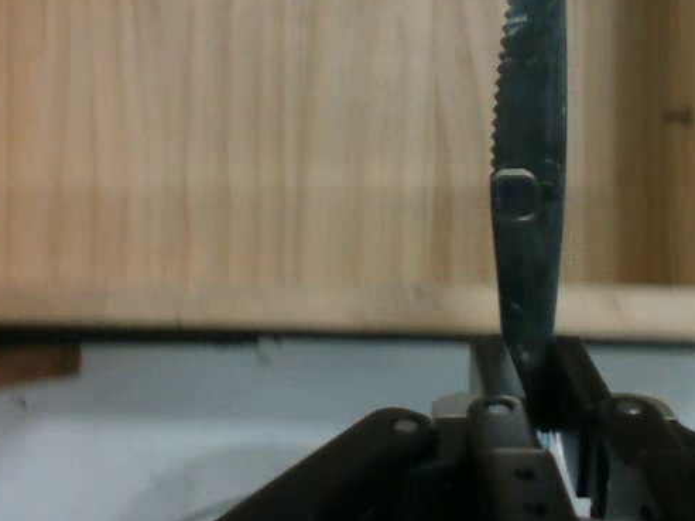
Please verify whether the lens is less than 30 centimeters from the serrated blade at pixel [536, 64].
Yes
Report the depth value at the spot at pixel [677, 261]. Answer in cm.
34.0 centimeters
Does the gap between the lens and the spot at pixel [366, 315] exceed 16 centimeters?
Yes
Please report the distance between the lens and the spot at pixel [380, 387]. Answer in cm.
39.5 centimeters
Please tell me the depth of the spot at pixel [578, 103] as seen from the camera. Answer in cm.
38.3 centimeters
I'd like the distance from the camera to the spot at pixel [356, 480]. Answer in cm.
11.9 centimeters
